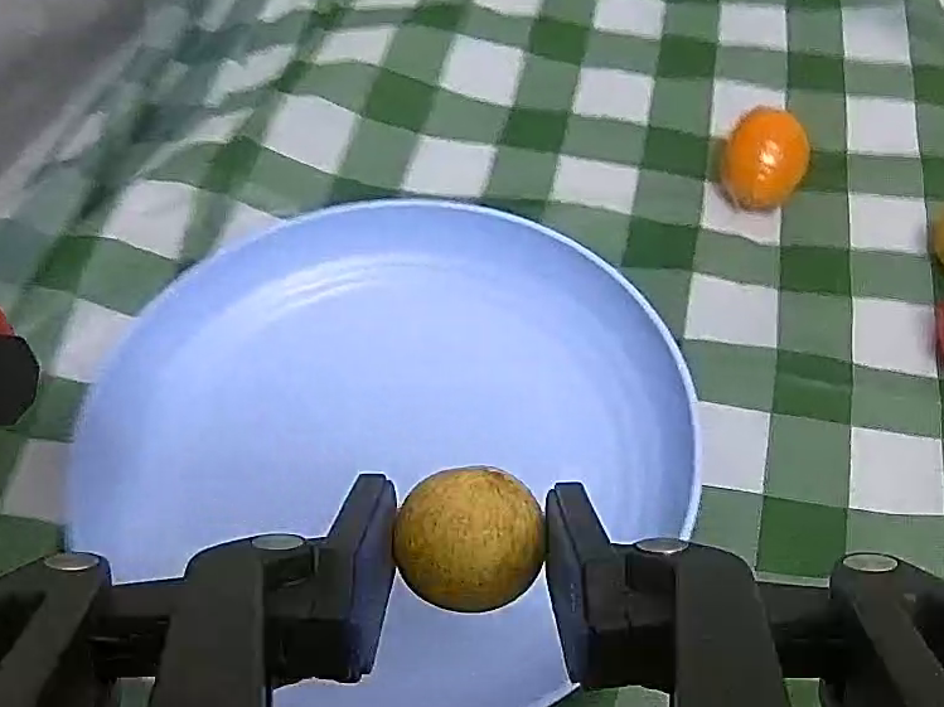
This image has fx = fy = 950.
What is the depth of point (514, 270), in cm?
32.9
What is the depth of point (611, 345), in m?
0.306
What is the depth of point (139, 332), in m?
0.313
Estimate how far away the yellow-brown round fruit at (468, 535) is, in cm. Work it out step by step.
Actual span ≈ 2.1 cm
Endpoints: (468, 468), (468, 613)
Apparent span = 613 - 468 = 145 px
Depth = focal length × actual span / apparent span = 950 × 2.1 / 145 = 13.8 cm
